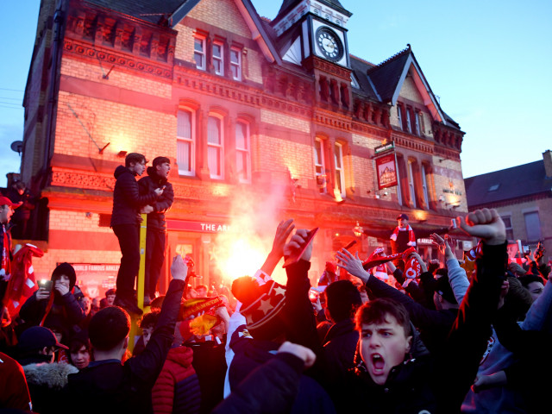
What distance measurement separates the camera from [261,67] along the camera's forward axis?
15.0 metres

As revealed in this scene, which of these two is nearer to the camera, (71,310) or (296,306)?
(296,306)

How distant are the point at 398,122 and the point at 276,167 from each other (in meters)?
8.72

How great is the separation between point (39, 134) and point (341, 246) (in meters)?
11.8

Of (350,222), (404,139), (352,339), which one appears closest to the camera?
(352,339)

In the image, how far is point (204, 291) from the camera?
7.09 metres

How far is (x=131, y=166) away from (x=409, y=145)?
17089 millimetres

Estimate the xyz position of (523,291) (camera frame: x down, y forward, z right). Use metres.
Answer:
(0.81, 3.70, 2.37)

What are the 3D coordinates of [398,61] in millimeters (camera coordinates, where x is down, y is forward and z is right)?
(-7842, 20859, 6585)

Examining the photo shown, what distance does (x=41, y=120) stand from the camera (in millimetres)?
12914

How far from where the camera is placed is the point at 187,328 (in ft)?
14.0

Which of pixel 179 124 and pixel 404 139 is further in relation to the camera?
pixel 404 139

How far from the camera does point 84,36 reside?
11.2 m

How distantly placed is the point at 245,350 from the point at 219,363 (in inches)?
47.7

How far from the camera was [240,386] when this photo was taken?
49.6 inches

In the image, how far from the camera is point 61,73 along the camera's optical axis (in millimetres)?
10617

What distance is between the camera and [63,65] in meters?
10.7

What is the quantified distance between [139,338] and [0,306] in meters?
1.55

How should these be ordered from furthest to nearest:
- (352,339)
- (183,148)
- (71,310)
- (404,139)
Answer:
(404,139) → (183,148) → (71,310) → (352,339)

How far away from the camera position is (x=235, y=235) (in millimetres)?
12906

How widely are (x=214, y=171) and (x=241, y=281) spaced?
1124 centimetres

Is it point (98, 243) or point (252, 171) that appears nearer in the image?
point (98, 243)

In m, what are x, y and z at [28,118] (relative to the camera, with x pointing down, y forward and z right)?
(-3.48, 15.21, -9.72)
